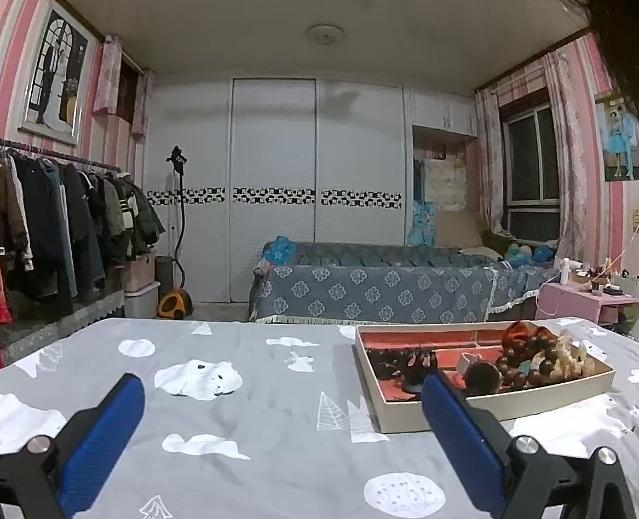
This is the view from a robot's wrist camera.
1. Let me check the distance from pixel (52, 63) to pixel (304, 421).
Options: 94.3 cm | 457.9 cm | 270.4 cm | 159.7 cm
270.4 cm
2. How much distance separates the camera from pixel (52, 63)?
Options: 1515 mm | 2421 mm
1515 mm
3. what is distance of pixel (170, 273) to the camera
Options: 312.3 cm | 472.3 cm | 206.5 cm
312.3 cm
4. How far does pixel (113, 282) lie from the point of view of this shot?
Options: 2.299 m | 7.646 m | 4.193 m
2.299 m
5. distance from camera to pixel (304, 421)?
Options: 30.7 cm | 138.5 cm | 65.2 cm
30.7 cm
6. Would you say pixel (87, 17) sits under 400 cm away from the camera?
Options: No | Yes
Yes
